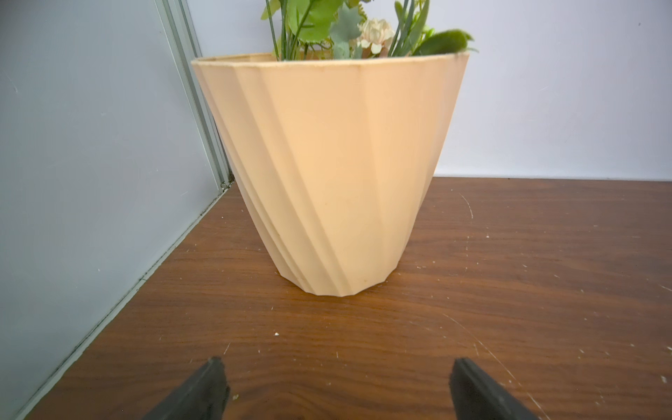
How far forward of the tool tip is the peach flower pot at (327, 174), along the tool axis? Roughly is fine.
0.08 m
